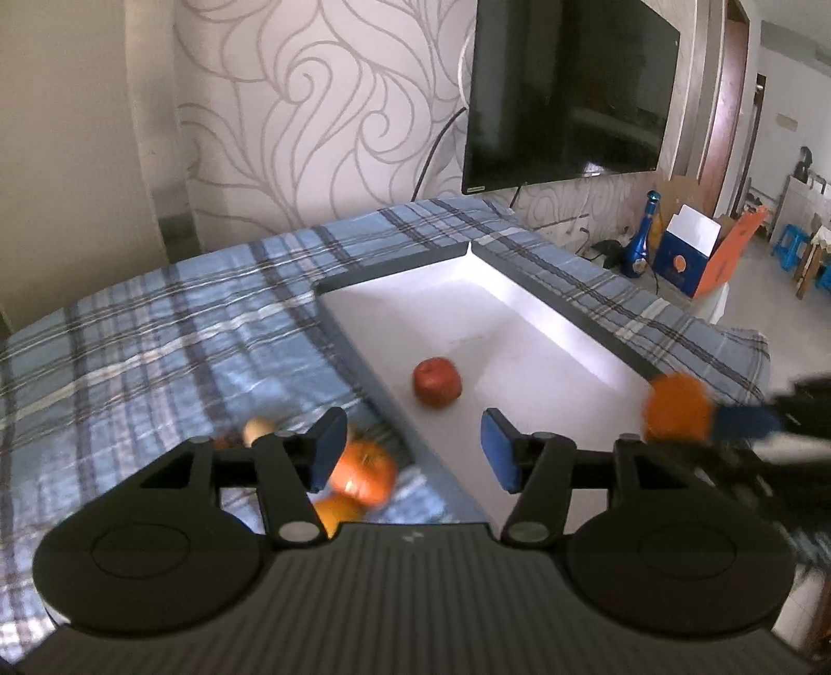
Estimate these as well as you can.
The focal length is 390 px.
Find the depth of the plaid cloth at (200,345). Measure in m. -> 0.316 m.
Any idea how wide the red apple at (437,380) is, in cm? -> 3.2 cm.
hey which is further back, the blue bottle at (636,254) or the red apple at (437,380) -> The blue bottle.
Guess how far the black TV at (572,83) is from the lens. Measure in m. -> 0.659 m.
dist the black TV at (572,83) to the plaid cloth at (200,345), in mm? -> 827 mm.
